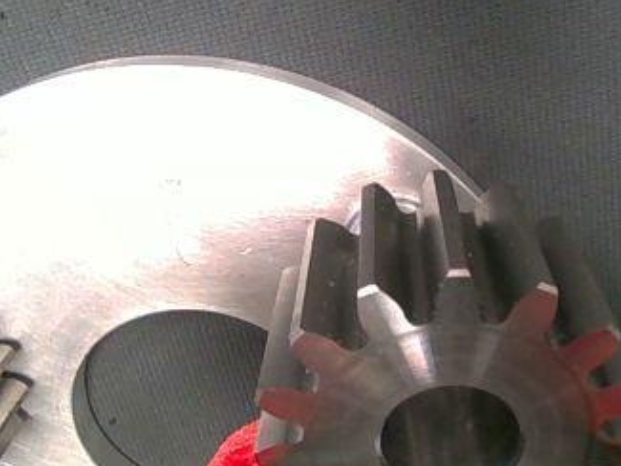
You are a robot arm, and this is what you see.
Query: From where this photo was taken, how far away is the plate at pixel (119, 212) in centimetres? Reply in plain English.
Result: 12.5cm or so.
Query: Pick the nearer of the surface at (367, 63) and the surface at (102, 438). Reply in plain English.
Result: The surface at (367, 63) sits closer.
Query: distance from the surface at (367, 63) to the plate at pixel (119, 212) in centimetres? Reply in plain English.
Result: approx 4.7cm
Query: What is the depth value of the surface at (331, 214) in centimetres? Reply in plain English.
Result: Roughly 12.2cm.
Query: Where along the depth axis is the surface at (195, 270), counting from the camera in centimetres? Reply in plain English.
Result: Depth: 12.8cm.
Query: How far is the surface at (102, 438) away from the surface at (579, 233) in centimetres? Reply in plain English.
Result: I get 10.2cm.
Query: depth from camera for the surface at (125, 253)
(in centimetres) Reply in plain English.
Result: Depth: 12.7cm.
